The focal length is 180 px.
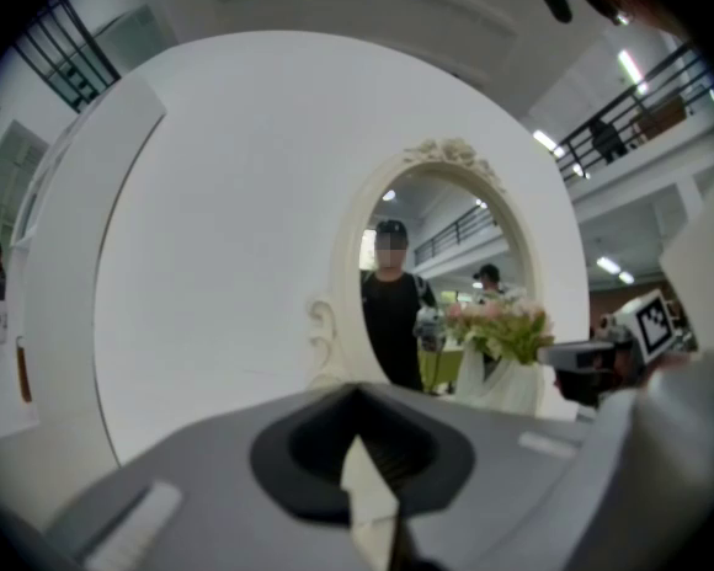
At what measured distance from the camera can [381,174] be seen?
350mm

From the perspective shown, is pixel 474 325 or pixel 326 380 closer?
pixel 326 380

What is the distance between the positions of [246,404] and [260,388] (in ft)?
0.17

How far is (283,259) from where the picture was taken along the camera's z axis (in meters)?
0.34

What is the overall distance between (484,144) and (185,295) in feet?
2.94

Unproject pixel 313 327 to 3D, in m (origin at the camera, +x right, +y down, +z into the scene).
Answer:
(-0.073, 0.071, 0.301)

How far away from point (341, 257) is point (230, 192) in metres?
0.31

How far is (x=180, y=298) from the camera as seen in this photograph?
30.9 cm

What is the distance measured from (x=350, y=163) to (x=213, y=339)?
477 mm

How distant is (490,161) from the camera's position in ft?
1.39

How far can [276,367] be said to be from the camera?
31.5 centimetres

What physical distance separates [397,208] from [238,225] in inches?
13.32

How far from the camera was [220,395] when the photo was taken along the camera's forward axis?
292 mm

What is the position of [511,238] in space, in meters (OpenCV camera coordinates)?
(0.421, -0.132, 0.418)

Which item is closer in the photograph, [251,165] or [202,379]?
[202,379]

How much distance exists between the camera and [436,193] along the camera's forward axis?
1.343 feet

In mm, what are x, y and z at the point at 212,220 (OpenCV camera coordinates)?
(-318, -146, 338)

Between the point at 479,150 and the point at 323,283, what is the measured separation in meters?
0.58

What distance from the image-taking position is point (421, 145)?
14.32 inches

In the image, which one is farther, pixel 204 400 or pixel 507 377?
pixel 507 377

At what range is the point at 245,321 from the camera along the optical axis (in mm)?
320
